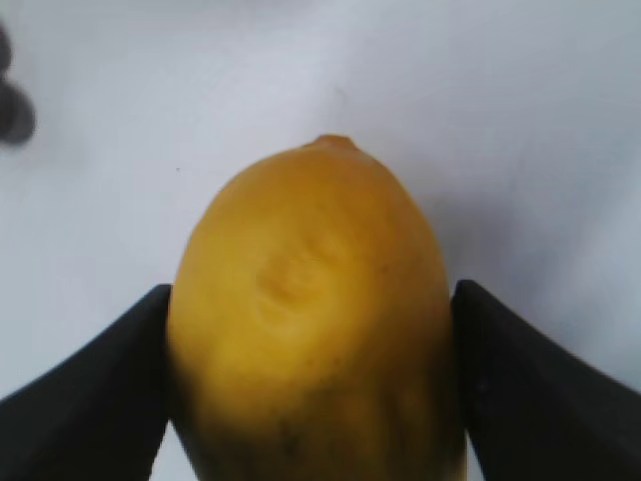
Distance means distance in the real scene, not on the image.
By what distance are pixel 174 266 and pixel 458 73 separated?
0.10m

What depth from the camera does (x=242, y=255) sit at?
0.08 m

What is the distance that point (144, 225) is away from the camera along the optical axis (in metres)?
0.16

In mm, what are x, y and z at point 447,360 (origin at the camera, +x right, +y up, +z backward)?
(24, -27, -96)

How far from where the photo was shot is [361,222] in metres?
0.08

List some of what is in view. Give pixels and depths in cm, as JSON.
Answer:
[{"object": "mango", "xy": [310, 322], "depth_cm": 7.8}]

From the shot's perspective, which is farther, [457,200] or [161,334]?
[457,200]

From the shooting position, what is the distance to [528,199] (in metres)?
0.14

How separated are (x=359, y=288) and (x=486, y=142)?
0.08 metres

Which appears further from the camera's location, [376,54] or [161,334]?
[376,54]

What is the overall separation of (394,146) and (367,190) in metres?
0.06

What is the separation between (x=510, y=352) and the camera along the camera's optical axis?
87 mm

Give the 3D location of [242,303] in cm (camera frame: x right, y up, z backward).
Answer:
(-1.3, -1.3, -8.1)

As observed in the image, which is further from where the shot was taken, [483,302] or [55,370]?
[483,302]

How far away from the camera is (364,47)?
0.13m

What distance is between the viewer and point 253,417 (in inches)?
3.13

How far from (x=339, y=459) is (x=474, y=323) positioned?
0.133ft

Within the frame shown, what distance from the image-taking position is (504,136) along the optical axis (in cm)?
13.8
